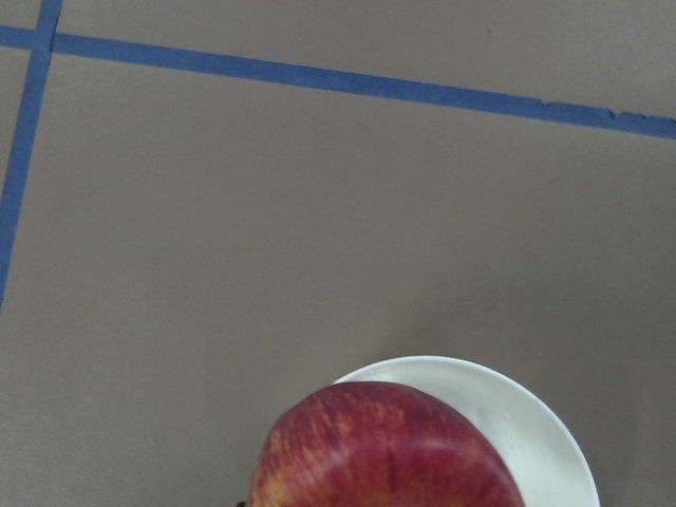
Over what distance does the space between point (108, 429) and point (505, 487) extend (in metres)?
0.169

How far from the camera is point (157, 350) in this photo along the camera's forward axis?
0.222m

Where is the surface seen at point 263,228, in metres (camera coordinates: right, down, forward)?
(-0.034, -0.013, 0.225)

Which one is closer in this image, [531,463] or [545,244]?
[531,463]

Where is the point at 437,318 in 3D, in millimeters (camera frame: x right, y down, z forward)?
(45, 28, 221)

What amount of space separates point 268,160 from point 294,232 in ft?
0.118

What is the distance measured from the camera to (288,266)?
0.734ft

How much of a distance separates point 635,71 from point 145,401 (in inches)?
10.69

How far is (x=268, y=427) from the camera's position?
0.220 m

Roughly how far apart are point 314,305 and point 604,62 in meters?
0.176

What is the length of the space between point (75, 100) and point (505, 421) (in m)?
0.239

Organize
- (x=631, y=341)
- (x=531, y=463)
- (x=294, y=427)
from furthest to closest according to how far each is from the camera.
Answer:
(x=631, y=341)
(x=531, y=463)
(x=294, y=427)

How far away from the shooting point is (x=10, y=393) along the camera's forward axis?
0.725 feet

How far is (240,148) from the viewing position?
0.228 metres

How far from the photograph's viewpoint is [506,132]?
0.226m

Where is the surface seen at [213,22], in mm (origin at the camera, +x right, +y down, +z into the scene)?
(-59, -110, 232)

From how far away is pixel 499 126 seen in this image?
22.7cm

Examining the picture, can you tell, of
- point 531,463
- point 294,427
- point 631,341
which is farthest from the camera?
point 631,341

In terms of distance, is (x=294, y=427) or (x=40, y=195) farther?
(x=40, y=195)

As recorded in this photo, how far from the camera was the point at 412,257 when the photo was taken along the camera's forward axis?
0.731 ft

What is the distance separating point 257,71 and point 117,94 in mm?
66

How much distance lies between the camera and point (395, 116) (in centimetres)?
22.7

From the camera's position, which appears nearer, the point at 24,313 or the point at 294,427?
the point at 294,427
